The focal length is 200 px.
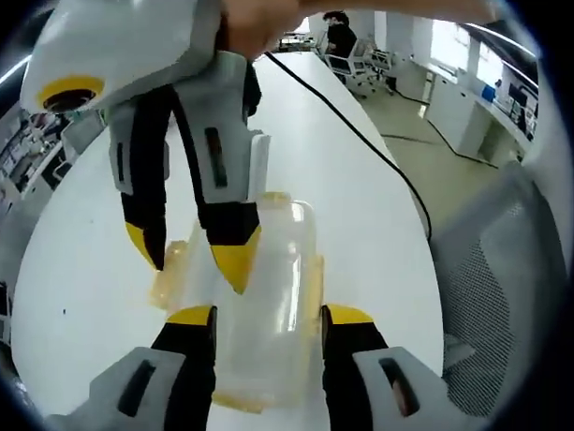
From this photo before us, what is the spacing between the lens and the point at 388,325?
165 mm

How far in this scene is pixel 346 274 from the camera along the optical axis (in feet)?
0.671

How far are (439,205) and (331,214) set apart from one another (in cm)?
156.9

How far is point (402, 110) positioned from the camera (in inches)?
86.91

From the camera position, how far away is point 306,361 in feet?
0.504

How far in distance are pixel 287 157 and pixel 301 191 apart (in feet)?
0.264

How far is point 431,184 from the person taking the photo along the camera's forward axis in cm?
139.5

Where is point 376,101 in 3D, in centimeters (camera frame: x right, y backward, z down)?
(133.8, -235.4, -166.2)

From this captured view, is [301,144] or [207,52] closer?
[207,52]

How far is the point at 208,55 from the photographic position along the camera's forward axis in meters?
0.048

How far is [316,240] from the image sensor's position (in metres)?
0.232

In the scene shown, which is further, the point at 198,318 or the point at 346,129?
the point at 346,129

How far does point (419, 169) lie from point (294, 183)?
176.0cm

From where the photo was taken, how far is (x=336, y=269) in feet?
0.685

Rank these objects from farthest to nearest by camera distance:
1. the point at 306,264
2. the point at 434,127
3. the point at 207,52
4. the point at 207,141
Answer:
the point at 434,127
the point at 306,264
the point at 207,141
the point at 207,52

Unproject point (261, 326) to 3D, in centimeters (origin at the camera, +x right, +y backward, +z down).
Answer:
(-2.5, -17.8, 11.2)

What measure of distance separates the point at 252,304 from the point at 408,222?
0.223m

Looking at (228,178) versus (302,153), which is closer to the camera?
(228,178)

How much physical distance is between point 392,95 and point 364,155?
3423 millimetres

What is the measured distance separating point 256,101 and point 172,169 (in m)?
0.335

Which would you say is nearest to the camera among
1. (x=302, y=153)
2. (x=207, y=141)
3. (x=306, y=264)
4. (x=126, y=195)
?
(x=207, y=141)

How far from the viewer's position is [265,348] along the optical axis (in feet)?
0.538

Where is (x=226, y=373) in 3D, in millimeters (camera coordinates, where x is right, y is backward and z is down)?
(-60, -147, 160)
